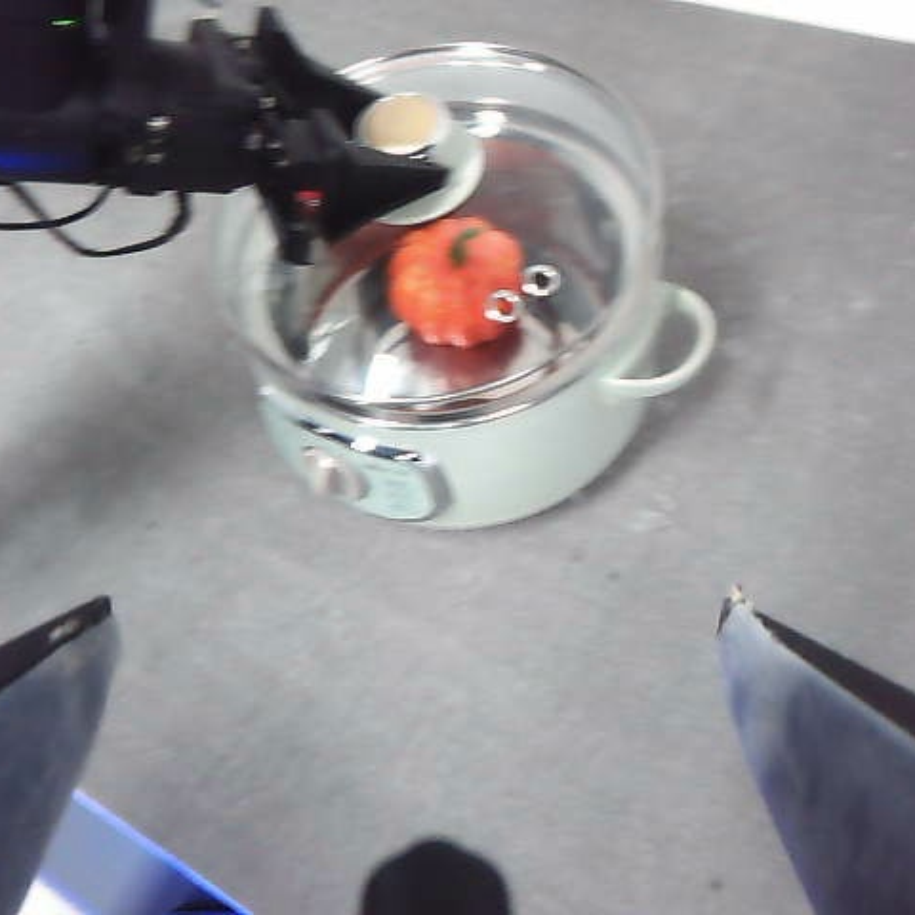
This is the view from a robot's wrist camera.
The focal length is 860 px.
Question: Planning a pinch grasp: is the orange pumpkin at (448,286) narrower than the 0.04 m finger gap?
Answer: no

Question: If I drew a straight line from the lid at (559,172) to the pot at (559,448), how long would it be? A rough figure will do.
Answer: approximately 0.18 m

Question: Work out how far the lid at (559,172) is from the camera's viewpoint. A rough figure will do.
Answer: approximately 0.52 m

